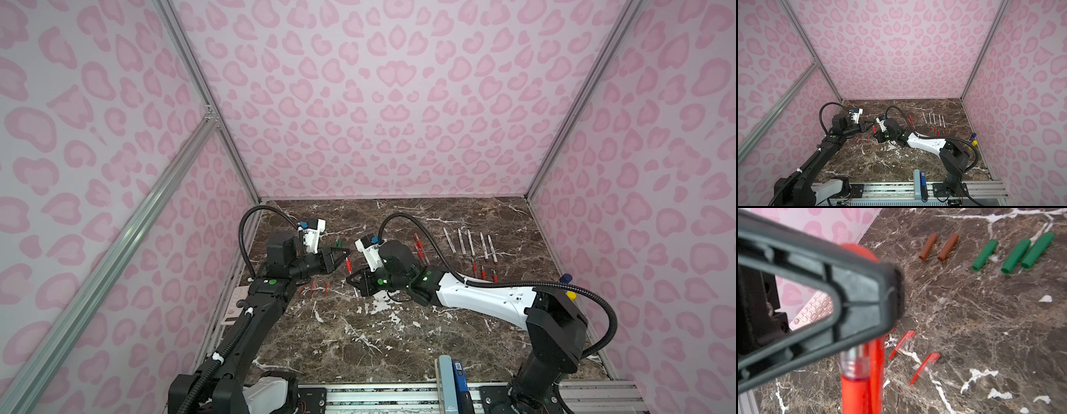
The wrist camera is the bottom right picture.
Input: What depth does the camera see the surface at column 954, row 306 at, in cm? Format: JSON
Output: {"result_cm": 31.8}
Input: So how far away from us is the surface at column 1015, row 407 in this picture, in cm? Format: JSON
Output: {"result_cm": 23.6}
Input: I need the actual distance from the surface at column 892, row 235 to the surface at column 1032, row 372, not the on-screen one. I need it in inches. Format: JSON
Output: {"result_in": 12.8}
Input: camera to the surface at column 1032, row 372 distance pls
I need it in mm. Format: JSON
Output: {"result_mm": 246}
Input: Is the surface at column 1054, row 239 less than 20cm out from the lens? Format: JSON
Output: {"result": false}
